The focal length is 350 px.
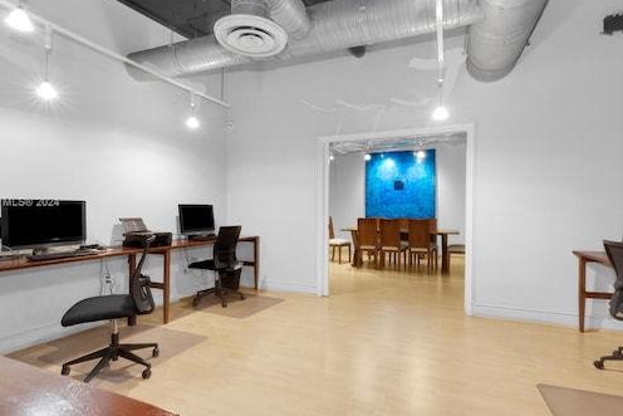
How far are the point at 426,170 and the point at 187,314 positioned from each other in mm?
6678

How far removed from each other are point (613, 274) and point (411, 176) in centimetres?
540

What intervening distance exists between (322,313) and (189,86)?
3568 millimetres

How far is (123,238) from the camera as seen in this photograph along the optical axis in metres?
3.96

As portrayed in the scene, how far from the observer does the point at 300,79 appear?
5131mm

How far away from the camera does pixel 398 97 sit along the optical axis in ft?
15.1

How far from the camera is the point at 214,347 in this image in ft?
10.4

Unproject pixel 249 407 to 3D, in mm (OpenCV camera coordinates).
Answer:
(-404, 1283, 2267)

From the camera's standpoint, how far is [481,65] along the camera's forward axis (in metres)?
3.83

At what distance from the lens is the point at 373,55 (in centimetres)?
474

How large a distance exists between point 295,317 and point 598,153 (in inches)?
145

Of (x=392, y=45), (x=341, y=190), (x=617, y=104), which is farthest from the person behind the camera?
(x=341, y=190)

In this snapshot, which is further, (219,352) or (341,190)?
(341,190)

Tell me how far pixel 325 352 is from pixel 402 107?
10.3 feet

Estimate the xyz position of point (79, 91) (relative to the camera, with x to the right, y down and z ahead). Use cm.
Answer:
(-242, -122, 358)

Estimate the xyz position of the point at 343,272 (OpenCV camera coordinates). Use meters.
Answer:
(0.61, 1.24, 6.87)

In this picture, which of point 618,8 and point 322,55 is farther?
point 322,55

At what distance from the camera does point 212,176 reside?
536 centimetres

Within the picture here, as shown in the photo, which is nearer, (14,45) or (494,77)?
(14,45)

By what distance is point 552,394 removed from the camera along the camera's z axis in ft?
8.17

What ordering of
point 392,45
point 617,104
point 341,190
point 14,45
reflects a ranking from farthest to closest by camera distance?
point 341,190 → point 392,45 → point 617,104 → point 14,45

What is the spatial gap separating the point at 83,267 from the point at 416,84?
14.5 ft

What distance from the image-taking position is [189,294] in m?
4.92
